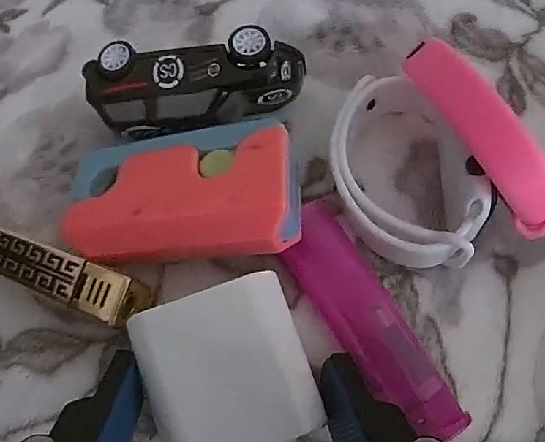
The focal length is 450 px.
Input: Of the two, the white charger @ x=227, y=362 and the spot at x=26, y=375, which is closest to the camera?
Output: The white charger @ x=227, y=362
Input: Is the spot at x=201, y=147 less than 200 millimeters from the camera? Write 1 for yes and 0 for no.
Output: 1
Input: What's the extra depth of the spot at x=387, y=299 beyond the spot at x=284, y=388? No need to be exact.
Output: 27 millimeters
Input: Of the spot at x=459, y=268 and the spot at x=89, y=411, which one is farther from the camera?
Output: The spot at x=459, y=268
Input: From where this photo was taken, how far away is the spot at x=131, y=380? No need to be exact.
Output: 96 millimeters
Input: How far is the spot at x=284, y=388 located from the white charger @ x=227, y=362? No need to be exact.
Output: 14 millimeters
